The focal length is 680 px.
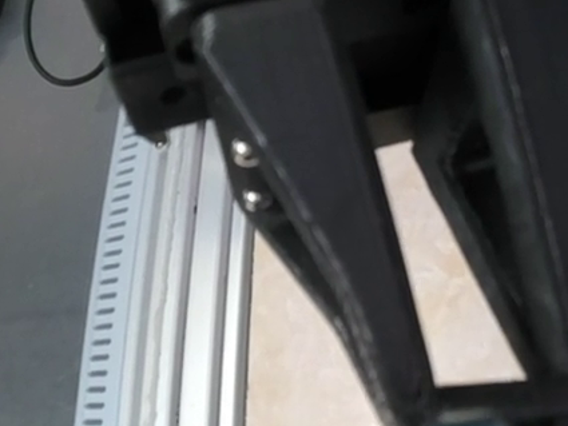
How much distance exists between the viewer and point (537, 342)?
0.333 ft

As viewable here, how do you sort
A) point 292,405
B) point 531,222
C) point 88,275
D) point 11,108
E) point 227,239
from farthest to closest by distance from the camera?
point 11,108 > point 88,275 > point 227,239 > point 292,405 > point 531,222

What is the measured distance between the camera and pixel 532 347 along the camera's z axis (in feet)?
0.34

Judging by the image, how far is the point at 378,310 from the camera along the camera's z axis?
99mm

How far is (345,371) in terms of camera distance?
36.5cm

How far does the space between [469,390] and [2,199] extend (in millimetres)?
561

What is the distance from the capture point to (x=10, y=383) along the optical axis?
19.37 inches

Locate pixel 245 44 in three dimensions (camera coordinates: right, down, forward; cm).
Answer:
(-0.6, -2.5, 9.8)

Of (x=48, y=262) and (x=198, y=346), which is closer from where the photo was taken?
(x=198, y=346)

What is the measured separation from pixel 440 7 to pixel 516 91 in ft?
0.07

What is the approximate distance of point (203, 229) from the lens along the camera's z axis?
45.4 centimetres

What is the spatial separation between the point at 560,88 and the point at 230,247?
1.145 ft

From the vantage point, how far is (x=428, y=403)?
3.88 inches

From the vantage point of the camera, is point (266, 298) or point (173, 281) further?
point (173, 281)

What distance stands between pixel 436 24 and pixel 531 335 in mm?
55

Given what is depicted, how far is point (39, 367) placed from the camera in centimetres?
48.2

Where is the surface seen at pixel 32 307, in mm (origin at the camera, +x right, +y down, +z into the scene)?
(-193, 73, 510)

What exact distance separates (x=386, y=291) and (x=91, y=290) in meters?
0.42

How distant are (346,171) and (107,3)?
0.05 meters

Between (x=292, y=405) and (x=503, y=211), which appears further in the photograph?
(x=292, y=405)

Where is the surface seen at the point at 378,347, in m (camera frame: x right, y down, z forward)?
(0.014, 0.020, 0.099)

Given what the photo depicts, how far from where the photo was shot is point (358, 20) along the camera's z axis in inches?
4.28

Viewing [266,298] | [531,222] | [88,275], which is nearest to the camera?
[531,222]
